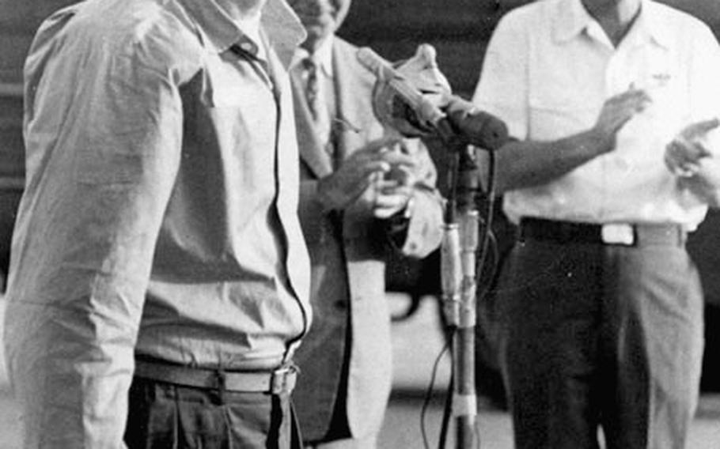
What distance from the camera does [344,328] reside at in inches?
134

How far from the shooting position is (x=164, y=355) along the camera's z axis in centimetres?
211

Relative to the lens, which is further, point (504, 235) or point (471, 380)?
point (504, 235)

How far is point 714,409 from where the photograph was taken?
5891mm

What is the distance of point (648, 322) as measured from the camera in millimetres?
3584

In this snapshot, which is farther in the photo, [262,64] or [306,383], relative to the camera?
[306,383]

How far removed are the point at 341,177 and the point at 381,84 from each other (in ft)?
1.20

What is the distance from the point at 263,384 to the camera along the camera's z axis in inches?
87.4

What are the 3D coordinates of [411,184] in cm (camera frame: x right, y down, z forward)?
(10, -8, 341)

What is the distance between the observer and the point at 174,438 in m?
2.14

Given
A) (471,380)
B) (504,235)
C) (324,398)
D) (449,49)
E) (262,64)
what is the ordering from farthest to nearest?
(449,49) → (504,235) → (324,398) → (471,380) → (262,64)

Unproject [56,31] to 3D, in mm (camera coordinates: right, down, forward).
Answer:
(-349, -222, 2049)

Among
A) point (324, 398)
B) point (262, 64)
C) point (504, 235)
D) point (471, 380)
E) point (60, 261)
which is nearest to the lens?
point (60, 261)

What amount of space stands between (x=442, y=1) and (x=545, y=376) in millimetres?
1674

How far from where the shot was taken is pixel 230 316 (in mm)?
2129

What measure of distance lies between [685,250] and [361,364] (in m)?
0.75

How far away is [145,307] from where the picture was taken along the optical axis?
6.81 ft

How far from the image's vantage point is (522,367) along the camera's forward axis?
3.66 metres

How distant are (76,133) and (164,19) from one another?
0.66 ft

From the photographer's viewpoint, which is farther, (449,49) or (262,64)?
(449,49)

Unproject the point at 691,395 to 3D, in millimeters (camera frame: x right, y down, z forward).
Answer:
(681, 352, 3668)

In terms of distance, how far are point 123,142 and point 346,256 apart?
1560mm

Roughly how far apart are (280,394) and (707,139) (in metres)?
1.56
